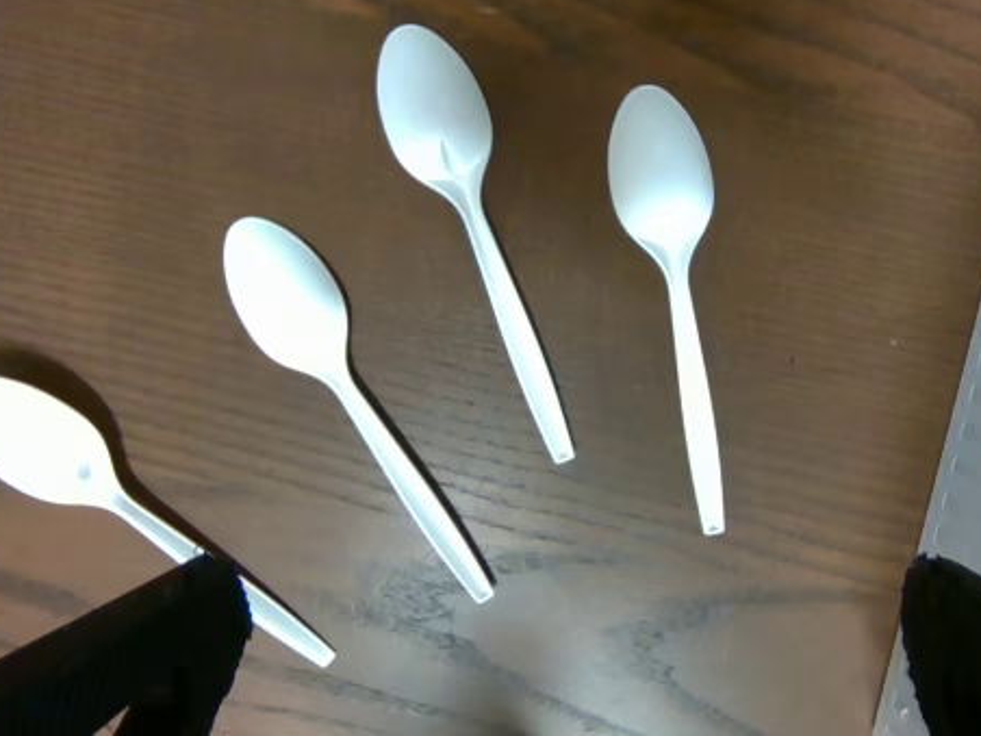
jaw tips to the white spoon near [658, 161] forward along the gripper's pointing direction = 186 millimetres
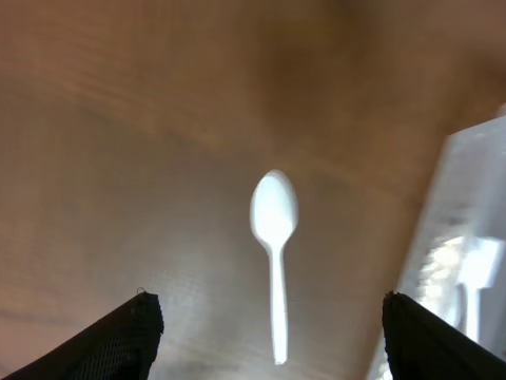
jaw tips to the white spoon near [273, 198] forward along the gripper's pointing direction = 195 millimetres
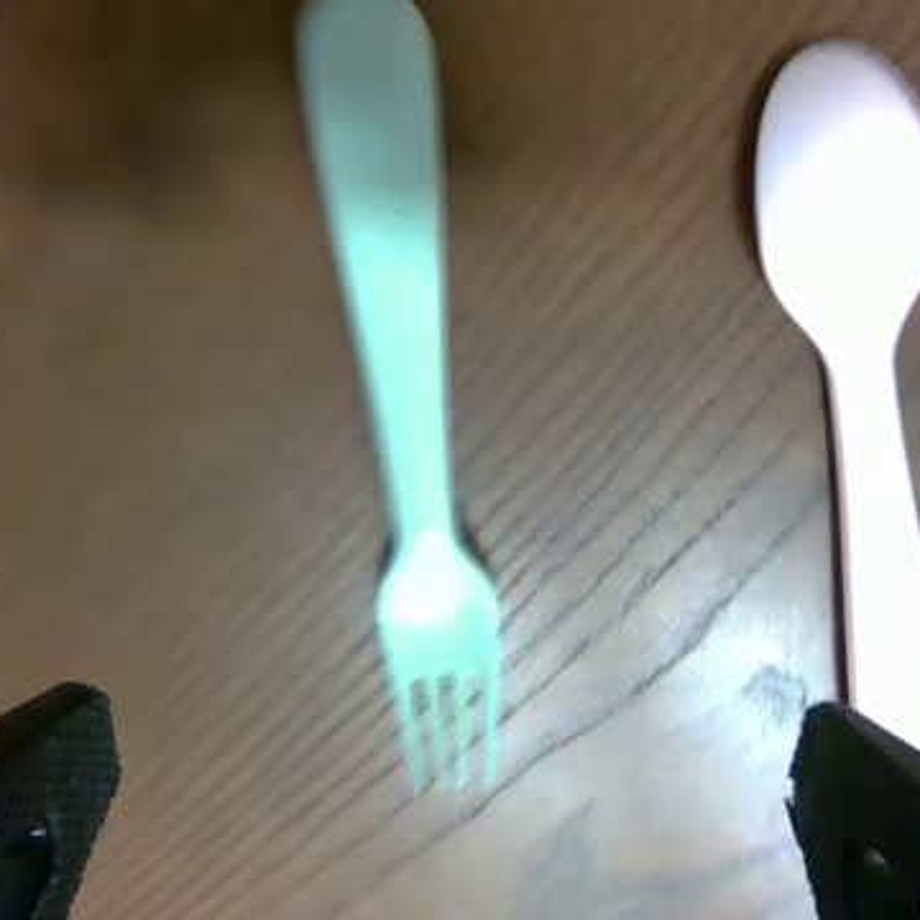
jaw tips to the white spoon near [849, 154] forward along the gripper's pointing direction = 86 millimetres
